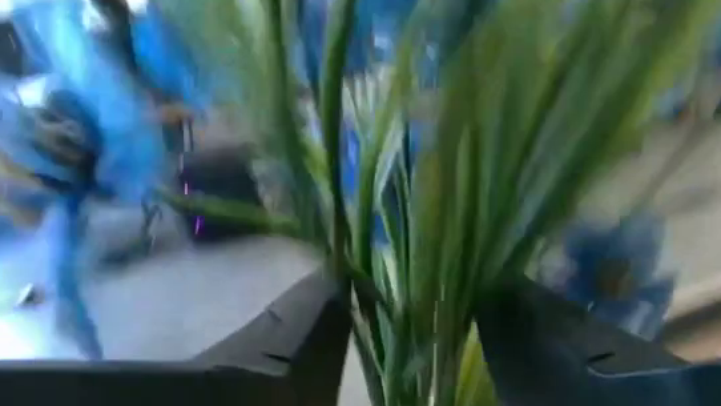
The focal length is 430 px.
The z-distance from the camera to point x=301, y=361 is 61 millimeters.
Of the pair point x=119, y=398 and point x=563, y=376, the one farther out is point x=563, y=376.
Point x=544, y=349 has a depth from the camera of 69 millimeters.
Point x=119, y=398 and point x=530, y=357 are 64 millimeters apart.
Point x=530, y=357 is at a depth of 74 millimeters.
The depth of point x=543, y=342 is 69 millimeters.
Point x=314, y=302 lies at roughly 77 millimeters from the camera.
